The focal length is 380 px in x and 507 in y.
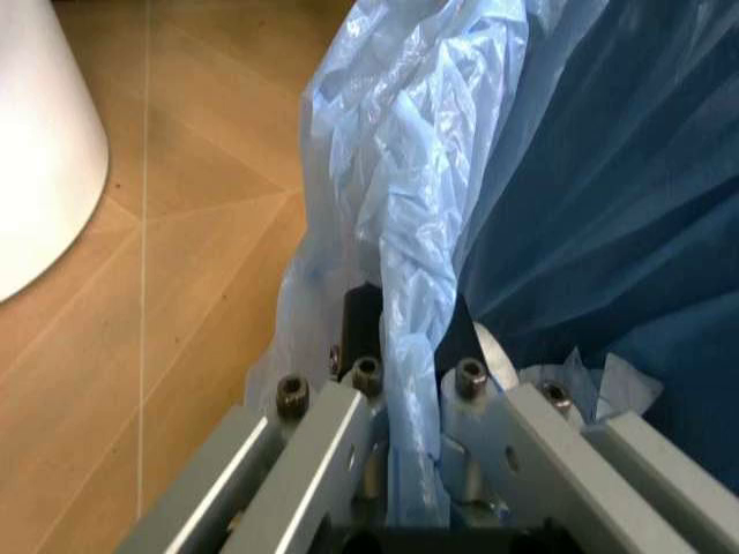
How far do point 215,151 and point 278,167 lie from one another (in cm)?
9.9

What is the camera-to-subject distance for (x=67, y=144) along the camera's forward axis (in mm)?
435

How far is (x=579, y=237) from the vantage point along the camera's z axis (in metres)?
0.209

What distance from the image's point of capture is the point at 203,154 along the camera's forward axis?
21.95 inches

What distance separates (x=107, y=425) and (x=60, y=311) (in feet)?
0.438

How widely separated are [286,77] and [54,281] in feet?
1.348

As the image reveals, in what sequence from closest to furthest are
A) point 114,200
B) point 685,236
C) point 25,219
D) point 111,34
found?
point 685,236, point 25,219, point 114,200, point 111,34

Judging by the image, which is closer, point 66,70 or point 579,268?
point 579,268

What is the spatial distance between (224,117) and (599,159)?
0.557 metres

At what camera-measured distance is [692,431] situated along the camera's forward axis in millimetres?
199

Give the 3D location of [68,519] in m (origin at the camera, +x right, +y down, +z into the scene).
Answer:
(-0.286, 0.172, 0.352)

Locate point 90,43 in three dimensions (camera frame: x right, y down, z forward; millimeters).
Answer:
(-483, -310, 639)

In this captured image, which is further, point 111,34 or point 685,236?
point 111,34

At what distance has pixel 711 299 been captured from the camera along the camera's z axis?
0.188m

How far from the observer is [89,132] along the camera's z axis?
48.0cm

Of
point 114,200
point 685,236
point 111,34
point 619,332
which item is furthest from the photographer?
point 111,34

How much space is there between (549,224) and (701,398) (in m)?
0.103

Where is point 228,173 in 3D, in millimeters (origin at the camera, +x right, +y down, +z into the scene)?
(-205, -118, 546)

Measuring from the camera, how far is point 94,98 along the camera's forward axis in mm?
584

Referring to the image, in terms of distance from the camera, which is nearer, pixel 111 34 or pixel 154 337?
pixel 154 337

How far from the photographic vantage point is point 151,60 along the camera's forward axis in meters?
0.636

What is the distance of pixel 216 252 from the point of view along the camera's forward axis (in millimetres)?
488

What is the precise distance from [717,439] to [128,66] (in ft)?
2.634
